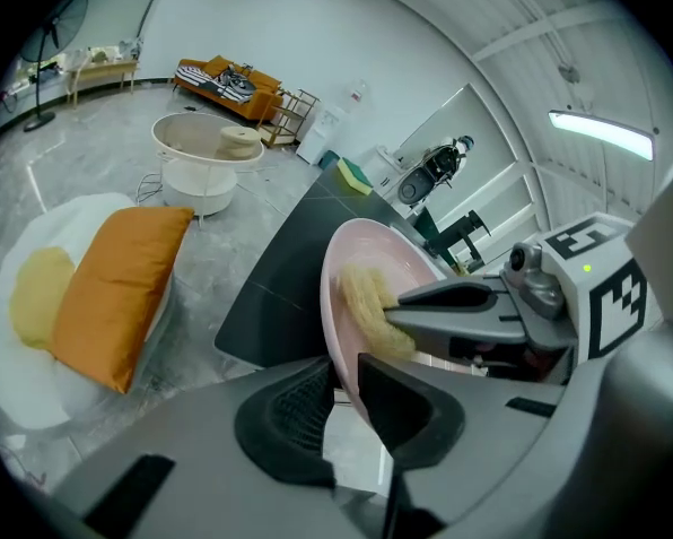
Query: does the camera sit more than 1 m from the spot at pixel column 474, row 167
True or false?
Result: True
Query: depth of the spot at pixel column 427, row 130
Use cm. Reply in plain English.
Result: Looking through the camera, the spot at pixel column 427, row 130 is about 191.8 cm away.
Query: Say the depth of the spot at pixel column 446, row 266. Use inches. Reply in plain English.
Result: In camera coordinates, the spot at pixel column 446, row 266 has a depth of 21.6 in.
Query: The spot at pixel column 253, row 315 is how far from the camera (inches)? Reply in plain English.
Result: The camera is separated from the spot at pixel column 253, row 315 by 3.8 in.
